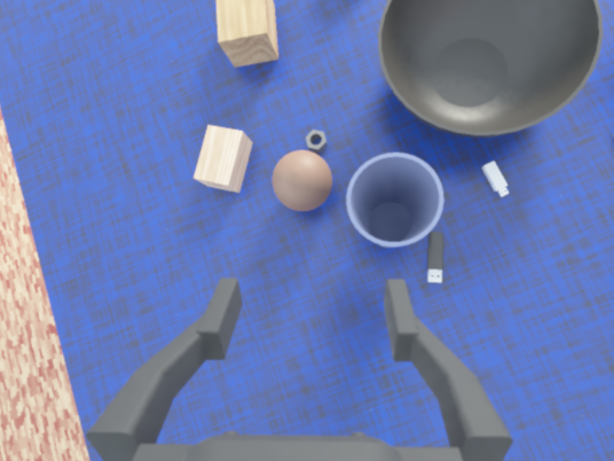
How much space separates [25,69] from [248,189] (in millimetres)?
333

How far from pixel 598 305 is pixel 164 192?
17.40 inches

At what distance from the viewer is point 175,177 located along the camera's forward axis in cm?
39.3

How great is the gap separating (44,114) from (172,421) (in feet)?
1.273

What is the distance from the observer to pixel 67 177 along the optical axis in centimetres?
42.2

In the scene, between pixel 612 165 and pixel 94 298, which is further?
pixel 94 298

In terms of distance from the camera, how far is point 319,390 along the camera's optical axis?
0.324 m

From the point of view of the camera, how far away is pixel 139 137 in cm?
41.1

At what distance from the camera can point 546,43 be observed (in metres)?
0.312

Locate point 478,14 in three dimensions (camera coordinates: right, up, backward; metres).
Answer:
(0.170, 0.212, -0.339)

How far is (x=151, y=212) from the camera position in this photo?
0.392 metres

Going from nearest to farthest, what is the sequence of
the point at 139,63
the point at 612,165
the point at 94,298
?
the point at 612,165 → the point at 94,298 → the point at 139,63

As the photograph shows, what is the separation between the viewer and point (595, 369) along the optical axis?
278 mm

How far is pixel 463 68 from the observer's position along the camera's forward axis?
0.341 m

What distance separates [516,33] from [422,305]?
27.8 centimetres

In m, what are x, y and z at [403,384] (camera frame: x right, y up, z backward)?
(0.091, -0.145, -0.309)

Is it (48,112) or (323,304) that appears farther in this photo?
(48,112)
